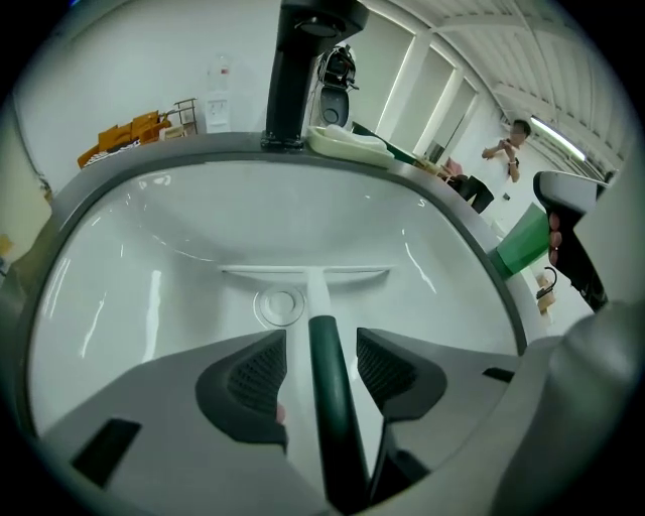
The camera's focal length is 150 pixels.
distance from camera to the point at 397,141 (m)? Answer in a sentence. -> The distance between the lens and the point at 397,141 is 2.58 metres.
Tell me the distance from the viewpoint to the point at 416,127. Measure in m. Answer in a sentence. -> The camera sees the point at 416,127 at a depth of 2.32 metres.
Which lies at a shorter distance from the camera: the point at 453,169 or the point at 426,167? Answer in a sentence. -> Of the point at 453,169 and the point at 426,167, the camera is closer to the point at 426,167.
